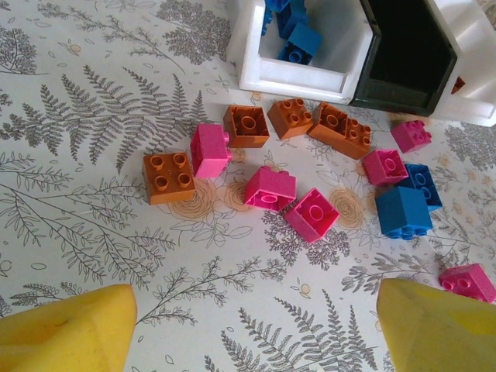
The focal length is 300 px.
Q: Would nudging the camera leftward bring the blue brick at 401,207 closer to the middle of the view? Answer in JSON.
A: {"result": "no"}
Q: Turn the picture upside down. Is the pink brick at 312,216 now to the right or left of the blue brick at 401,207? Answer in JSON.
A: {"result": "right"}
Q: In which direction, rightward or leftward from the camera, would a sideways sweep of the magenta brick at 211,155 bring it into contact with the pink brick at 312,216? Answer in JSON.
A: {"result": "rightward"}
